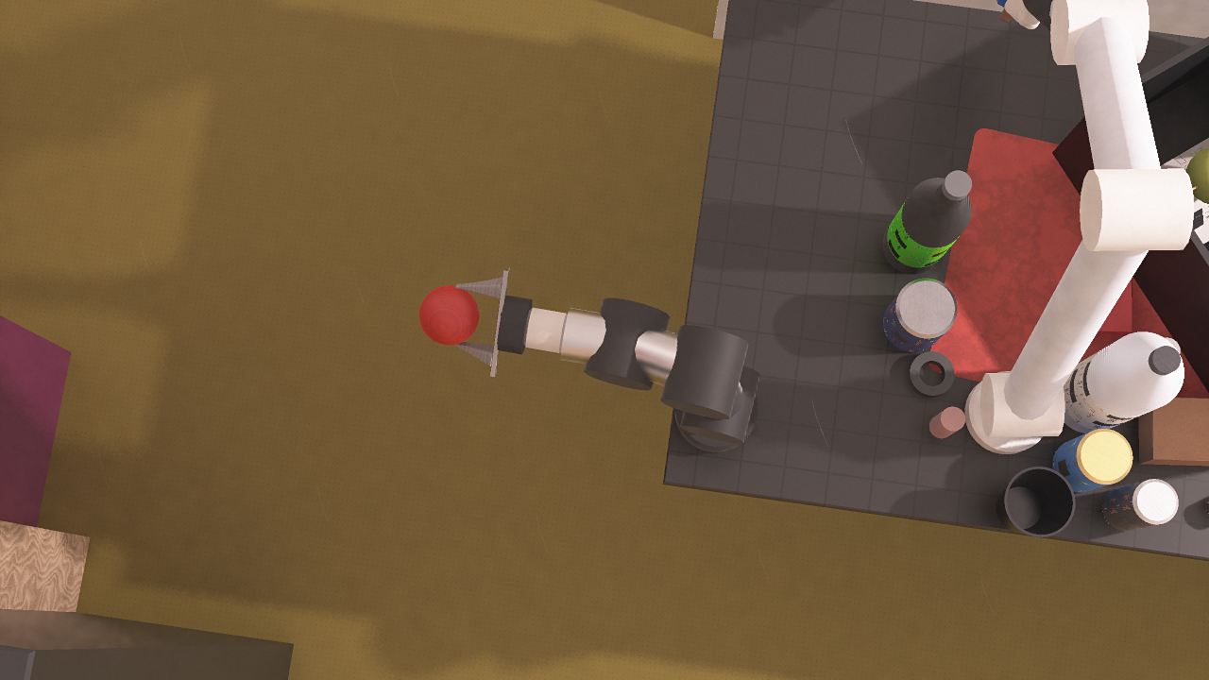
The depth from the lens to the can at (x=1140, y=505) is 1.99 metres.
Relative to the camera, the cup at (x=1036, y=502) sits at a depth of 2.12 metres.
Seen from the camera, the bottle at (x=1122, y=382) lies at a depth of 1.90 metres.
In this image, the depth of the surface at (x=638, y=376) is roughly 1.88 metres.
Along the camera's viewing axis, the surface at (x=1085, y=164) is 2.12 metres out.
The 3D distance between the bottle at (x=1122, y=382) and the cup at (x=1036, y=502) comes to 0.27 metres.
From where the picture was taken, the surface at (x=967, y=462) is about 2.14 metres away.
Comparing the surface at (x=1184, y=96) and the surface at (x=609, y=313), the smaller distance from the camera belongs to the surface at (x=609, y=313).
